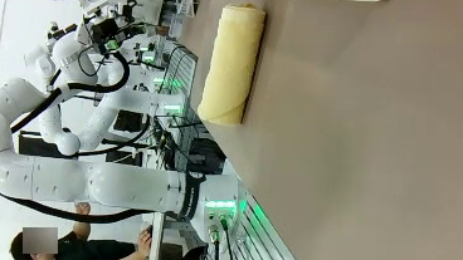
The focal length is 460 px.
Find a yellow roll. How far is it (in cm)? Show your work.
Pixel: (232, 64)
Edges: (218, 124), (247, 4)
Apparent size = √((247 − 218)² + (124 − 4)²) = 123 px
Actual size ≈ 21.6 cm
Depth = focal length × actual size ÷ apparent size = 460 × 21.6 ÷ 123 = 80.8 cm
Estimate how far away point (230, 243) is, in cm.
120.2
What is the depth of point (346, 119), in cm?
48.3
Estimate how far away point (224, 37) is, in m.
0.76
